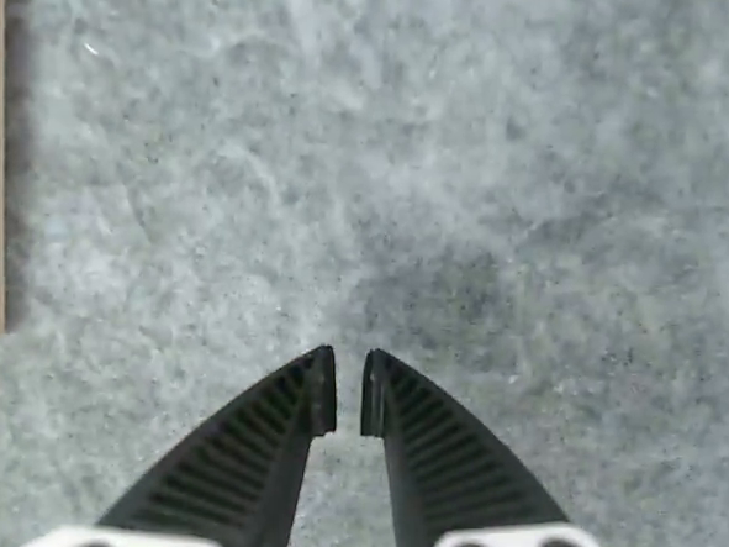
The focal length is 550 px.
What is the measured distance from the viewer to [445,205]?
0.460 ft

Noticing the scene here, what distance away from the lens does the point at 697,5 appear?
13.6 cm

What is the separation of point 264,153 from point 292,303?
1.48 inches

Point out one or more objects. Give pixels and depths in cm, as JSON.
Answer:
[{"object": "desk", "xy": [526, 166], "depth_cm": 14.0}]

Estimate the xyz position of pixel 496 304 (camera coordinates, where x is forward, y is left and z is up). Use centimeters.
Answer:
(14.4, -3.4, -0.8)

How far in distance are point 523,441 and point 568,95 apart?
91mm

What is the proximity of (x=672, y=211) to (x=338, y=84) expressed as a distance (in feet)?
0.300

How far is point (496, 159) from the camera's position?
139 mm

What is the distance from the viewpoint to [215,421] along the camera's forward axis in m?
0.102

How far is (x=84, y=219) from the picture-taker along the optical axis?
0.450ft

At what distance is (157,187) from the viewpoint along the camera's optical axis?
0.137 metres

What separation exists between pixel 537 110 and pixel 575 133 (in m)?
0.011

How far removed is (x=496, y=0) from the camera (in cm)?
13.4

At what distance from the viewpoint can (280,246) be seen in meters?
0.140

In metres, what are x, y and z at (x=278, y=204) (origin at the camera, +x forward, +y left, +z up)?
(0.138, 0.021, 0.017)
